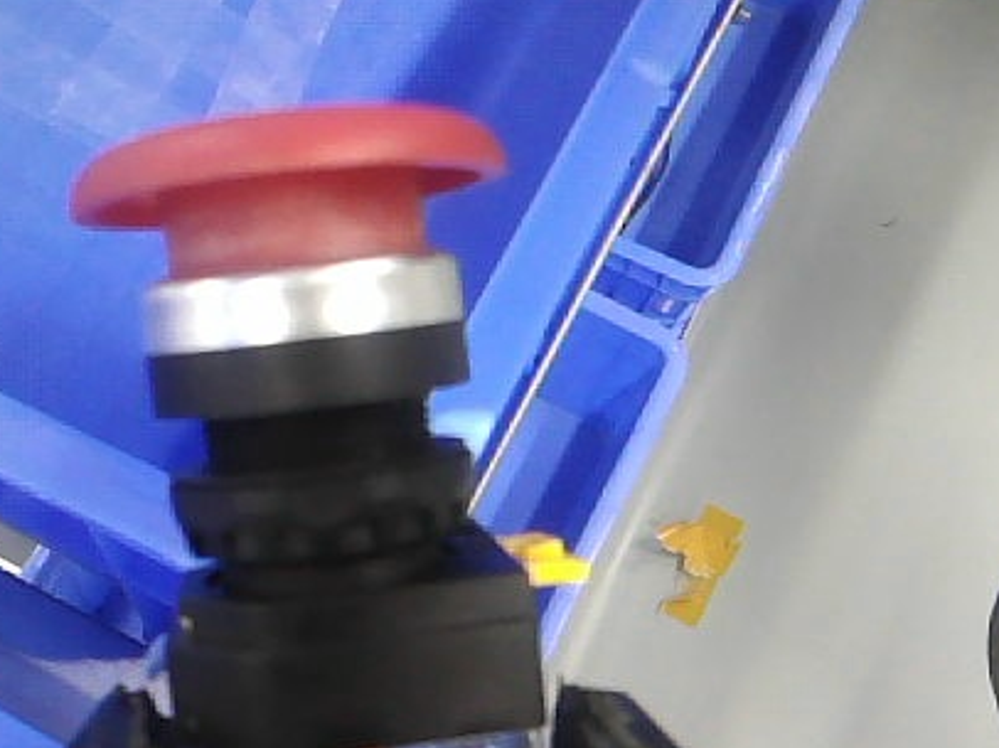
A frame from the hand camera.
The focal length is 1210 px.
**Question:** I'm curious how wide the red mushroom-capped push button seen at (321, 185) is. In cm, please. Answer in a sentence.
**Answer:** The estimated width of the red mushroom-capped push button seen at (321, 185) is 1.2cm.

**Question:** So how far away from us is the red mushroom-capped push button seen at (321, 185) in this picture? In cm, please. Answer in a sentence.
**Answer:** The estimated depth of the red mushroom-capped push button seen at (321, 185) from the camera is 9.7cm.

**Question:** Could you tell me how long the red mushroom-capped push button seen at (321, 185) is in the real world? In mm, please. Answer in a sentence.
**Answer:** In real life, the red mushroom-capped push button seen at (321, 185) is about 37mm long.

